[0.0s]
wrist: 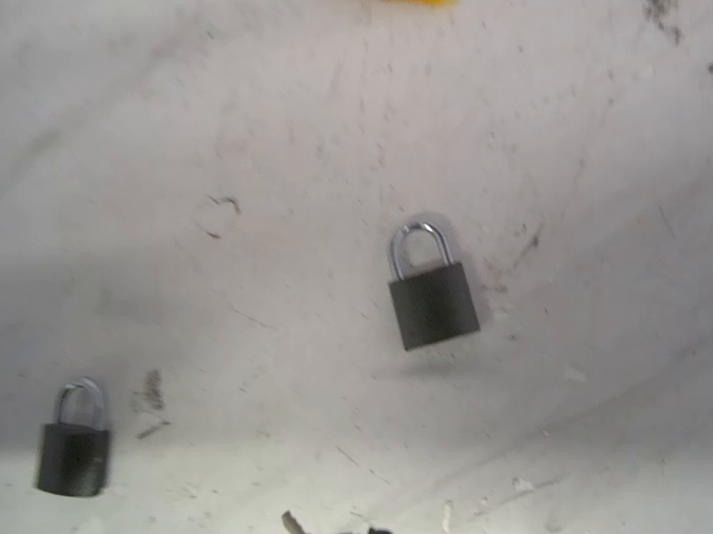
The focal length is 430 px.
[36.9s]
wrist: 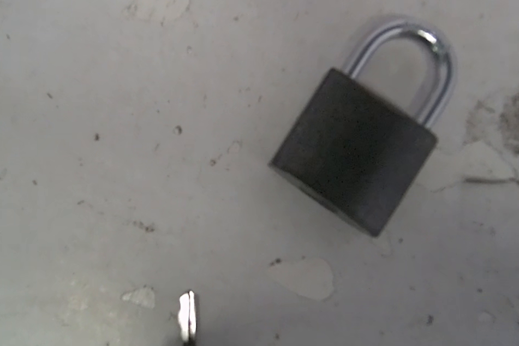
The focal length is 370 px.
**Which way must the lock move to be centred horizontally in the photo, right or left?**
left

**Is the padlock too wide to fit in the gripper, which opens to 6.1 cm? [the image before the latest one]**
no

